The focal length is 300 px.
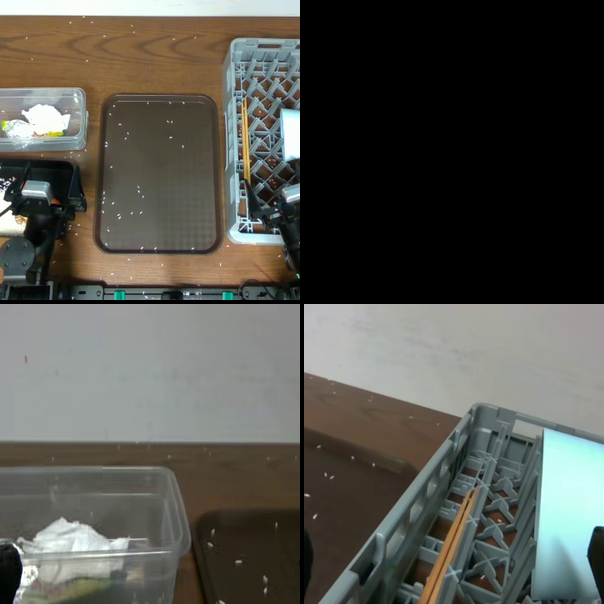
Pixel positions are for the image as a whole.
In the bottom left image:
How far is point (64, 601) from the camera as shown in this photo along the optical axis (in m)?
0.238

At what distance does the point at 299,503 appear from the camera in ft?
1.449

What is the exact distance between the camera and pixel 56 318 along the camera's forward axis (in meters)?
0.525

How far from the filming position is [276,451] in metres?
0.605

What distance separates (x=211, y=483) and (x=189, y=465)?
0.068 meters

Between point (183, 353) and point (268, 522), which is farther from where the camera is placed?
point (183, 353)

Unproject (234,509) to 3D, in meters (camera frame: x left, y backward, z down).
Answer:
(-0.123, -0.426, 0.080)

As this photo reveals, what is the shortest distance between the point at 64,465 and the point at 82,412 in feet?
0.407

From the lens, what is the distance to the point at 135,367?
565 mm

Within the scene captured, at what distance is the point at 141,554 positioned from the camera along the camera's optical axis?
216 mm

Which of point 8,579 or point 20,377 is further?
point 20,377

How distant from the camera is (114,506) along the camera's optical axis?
1.120 ft

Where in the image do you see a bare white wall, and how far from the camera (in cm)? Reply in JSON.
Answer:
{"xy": [161, 364], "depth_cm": 56.3}

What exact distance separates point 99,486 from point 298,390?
1.551 feet

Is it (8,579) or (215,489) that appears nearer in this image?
(8,579)

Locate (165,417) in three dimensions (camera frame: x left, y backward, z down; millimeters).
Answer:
(-31, -607, -74)

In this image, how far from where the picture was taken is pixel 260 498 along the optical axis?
1.484 feet

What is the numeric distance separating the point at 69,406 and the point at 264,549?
436mm
